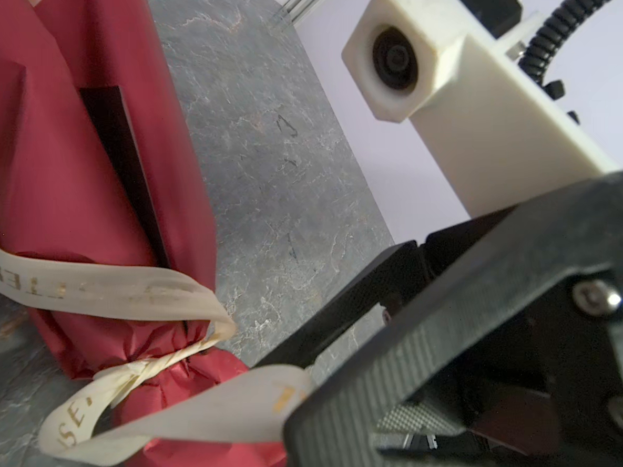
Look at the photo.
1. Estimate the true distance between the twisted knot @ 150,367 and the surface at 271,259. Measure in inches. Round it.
Looks like 8 inches.
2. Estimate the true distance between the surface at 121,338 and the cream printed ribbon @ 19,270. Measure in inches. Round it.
Looks like 2 inches.
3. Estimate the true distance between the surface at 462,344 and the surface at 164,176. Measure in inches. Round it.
Looks like 7 inches.
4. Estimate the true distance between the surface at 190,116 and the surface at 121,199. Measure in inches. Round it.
Looks like 8 inches.
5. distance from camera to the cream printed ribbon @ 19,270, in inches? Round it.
I'd estimate 6 inches.
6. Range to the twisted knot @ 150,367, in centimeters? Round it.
It's about 17 centimeters away.
